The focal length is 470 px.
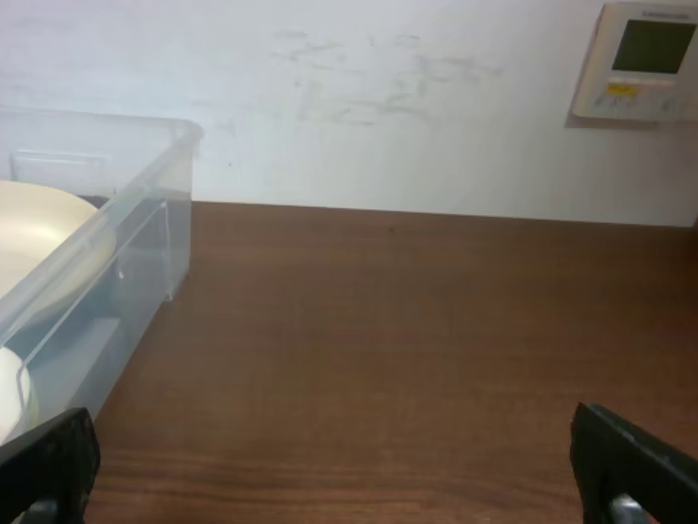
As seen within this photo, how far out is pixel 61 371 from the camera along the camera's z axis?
242 mm

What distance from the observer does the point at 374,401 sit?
0.333 meters

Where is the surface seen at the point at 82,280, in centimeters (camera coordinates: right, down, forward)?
(-13.7, 0.9, 23.3)

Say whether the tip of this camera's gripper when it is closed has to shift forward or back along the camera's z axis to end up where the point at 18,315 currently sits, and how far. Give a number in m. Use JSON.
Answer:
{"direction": "forward", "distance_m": 0.084}

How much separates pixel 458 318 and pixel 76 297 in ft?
1.024

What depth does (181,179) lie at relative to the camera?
373mm

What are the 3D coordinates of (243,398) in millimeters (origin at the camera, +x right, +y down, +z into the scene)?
(-73, 94, 323)

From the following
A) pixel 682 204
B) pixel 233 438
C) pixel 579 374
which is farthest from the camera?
pixel 682 204

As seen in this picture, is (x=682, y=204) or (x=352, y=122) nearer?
(x=352, y=122)

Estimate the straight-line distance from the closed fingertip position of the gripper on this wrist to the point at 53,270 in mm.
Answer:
170

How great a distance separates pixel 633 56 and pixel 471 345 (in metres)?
0.408

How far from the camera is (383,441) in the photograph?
304mm

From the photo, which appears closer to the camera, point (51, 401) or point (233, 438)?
point (51, 401)

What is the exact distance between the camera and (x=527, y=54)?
1.816 feet

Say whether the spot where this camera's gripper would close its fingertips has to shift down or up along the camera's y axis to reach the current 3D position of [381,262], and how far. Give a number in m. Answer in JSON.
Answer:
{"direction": "up", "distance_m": 0.034}

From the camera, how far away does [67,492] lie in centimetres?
8.4

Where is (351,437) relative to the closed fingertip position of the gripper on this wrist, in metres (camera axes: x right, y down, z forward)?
(0.006, 0.078, 0.208)

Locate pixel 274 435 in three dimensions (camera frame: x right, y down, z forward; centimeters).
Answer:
(-4.8, 11.0, 29.8)

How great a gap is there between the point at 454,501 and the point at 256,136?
1.497 ft

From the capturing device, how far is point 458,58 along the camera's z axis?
55.0 cm

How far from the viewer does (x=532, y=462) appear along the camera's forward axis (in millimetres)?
302

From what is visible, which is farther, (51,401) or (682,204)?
(682,204)

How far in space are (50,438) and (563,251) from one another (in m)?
0.589

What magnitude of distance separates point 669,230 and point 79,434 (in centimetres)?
76.3

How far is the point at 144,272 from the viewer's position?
34.1cm

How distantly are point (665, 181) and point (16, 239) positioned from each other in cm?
75.8

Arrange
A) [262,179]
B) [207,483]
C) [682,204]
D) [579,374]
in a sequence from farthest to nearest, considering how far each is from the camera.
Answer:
[682,204], [262,179], [579,374], [207,483]
